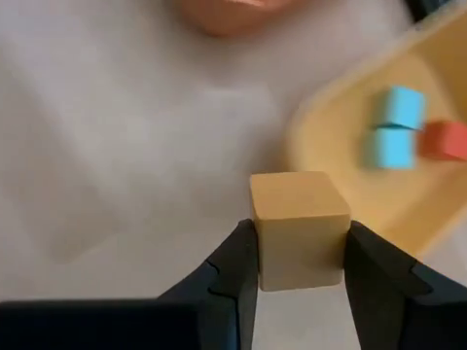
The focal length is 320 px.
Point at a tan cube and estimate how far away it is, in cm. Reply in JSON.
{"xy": [301, 209], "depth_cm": 9.4}
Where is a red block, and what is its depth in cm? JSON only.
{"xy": [448, 136], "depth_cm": 26.2}
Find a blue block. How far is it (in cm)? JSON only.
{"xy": [402, 106], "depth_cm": 24.7}
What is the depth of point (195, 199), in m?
0.229
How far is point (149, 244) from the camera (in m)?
0.219
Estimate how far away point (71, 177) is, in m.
0.204
